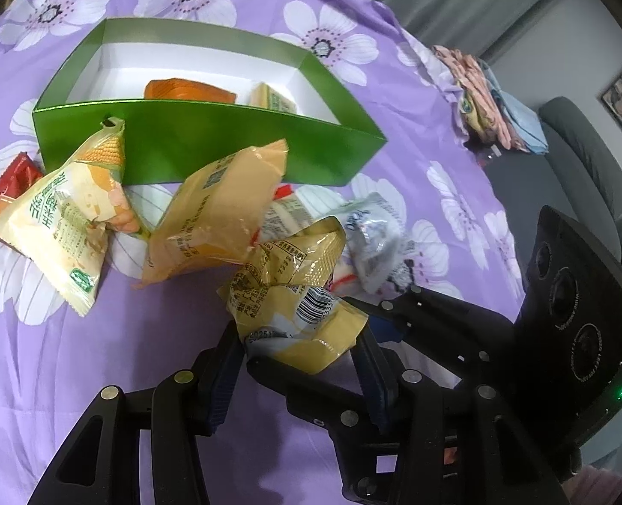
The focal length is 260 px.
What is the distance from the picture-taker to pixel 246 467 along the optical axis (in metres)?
0.100

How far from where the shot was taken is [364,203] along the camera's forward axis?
211 millimetres

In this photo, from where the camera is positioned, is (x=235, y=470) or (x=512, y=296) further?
(x=512, y=296)

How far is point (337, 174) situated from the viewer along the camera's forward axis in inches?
9.49

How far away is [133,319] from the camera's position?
4.47 inches

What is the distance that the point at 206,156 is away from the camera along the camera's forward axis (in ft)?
0.517

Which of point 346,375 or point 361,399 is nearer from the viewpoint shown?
point 361,399

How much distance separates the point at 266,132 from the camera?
0.159 m

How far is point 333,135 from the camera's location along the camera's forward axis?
18.6 centimetres

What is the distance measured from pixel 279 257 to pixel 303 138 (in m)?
0.106

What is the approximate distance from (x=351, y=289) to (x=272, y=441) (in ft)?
0.399

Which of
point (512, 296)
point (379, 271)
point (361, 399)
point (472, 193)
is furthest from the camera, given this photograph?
point (472, 193)

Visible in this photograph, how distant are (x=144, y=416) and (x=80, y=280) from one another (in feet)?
0.288

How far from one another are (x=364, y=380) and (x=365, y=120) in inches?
9.02

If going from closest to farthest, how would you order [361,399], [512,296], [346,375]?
1. [361,399]
2. [346,375]
3. [512,296]

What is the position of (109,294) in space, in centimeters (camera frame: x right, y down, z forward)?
(-11.0, 2.3, 11.2)

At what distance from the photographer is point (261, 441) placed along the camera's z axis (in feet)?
0.370

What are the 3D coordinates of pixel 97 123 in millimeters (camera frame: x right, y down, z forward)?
(-112, -70, 93)

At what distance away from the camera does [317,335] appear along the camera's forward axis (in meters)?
0.097

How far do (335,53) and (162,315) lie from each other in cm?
56.9

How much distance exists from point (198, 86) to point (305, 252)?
162 mm

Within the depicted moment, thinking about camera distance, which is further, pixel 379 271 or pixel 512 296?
pixel 512 296

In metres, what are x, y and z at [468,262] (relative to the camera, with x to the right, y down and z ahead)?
(0.245, 0.014, 0.357)
